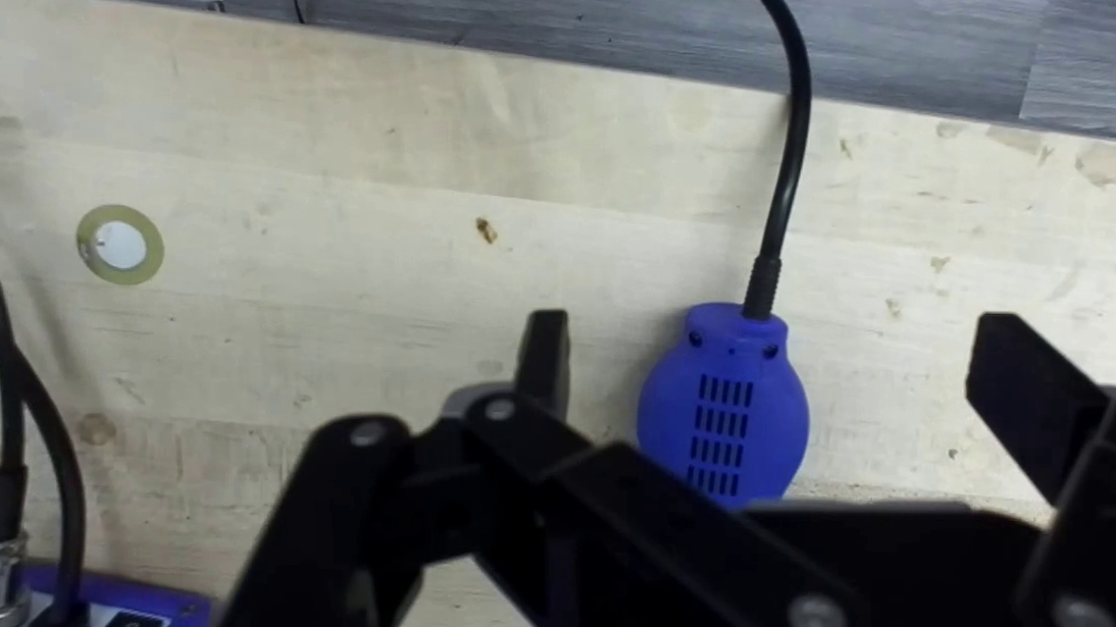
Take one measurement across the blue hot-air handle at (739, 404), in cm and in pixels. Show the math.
Real size ≈ 5.3 cm
Endpoints: (662, 357), (806, 446)
Size in pixels = √((806 - 662)² + (446 - 357)²) = 169 px
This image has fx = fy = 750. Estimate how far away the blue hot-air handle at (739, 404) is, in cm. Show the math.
Depth = focal length × real size / size in pixels = 750 × 5.3 / 169 = 23.5 cm
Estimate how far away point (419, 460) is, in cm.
11.0
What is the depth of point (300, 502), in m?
0.093
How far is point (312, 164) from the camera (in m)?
0.239
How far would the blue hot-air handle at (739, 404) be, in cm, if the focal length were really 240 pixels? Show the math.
Depth = focal length × real size / size in pixels = 240 × 5.3 / 169 = 7.5 cm
